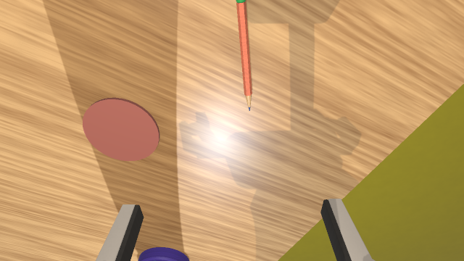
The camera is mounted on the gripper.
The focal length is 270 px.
1. In this wrist-cam shot, is the coaster seen at (121, 129) on the left or the right side of the fingers? Reply in plain English.
I'm going with left.
2. The pencil seen at (244, 49), left of the hand or right of it? Reply in plain English.
Confirmed: right.
3. How far left/right must the TCP travel to sit in line with point (98, 134) in cm? Reply in plain English.
Maybe 15 cm left.
4. Checking alignment with point (193, 259): does the arm go left or right? Reply in plain English.
Left, as far as I can tell.
5. Give me the range from the camera to the coaster seen at (121, 129). Measure in cm. Reply in plain English.
31 cm.
6. How far must the arm move sideways so the gripper is aligned with point (190, 9) in cm? Reply in plain English.
My estimate is 4 cm left.
